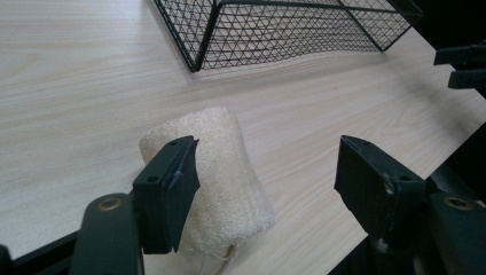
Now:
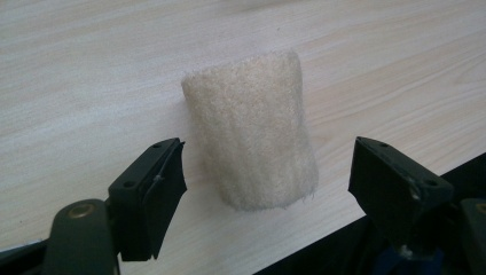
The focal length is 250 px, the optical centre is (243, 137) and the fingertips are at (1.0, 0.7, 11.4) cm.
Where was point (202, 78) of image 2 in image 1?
[159, 130]
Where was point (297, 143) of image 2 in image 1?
[246, 175]
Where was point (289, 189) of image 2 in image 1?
[246, 216]
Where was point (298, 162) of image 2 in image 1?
[250, 191]
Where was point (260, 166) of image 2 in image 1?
[216, 196]
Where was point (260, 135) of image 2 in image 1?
[212, 169]
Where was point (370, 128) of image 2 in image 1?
[312, 183]
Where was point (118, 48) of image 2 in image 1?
[77, 130]
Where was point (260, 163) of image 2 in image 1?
[216, 192]
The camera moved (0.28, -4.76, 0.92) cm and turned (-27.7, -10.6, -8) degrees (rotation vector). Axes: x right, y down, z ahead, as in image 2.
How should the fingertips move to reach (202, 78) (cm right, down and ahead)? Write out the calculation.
Match in image 1: (159, 130)
Lens distortion: small
With the camera's turn undone = (159, 130) rotated by (27.7, 10.6, 8) degrees = (211, -10)
Parallax in y = -10 − 78 = -88 px
Pixels from centre = -10 − 137 = -147 px
Depth = (focal length × move down − pixels from centre × move ahead) / parallax = (250 × (-4.76) − (-147) × 0.92) / (-88) = (-1190 − (-135.24)) / (-88) = -1054.76 / (-88) = 12.0 cm
Right of the camera = (x − centre x) × depth / focal length = (202 − 243) × 12.0 / 250 = -2.0 cm
Down from the camera = (y − centre y) × depth / focal length = (78 − 137) × 12.0 / 250 = -2.8 cm
From the fingertips = (right, down, depth) − fingertips = (-2.0, -2.8, 12.0) − (1.0, 0.7, 11.4) = (-3.0, -3.5, 0.6) cm
Between the fingers? no
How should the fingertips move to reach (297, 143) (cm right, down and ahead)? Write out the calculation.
Match in image 1: (246, 175)
Lens distortion: small
With the camera's turn undone = (246, 175) rotated by (27.7, 10.6, 8) degrees = (298, 54)
Parallax in y = 54 − 143 = -89 px
Pixels from centre = 54 − 137 = -83 px
Depth = (focal length × move down − pixels from centre × move ahead) / parallax = (250 × (-4.76) − (-83) × 0.92) / (-89) = (-1190 − (-76.36)) / (-89) = -1113.64 / (-89) = 12.5 cm
Right of the camera = (x − centre x) × depth / focal length = (297 − 243) × 12.5 / 250 = 2.7 cm
Down from the camera = (y − centre y) × depth / focal length = (143 − 137) × 12.5 / 250 = 0.3 cm
From the fingertips = (right, down, depth) − fingertips = (2.7, 0.3, 12.5) − (1.0, 0.7, 11.4) = (1.7, -0.4, 1.1) cm
Between the fingers? maybe
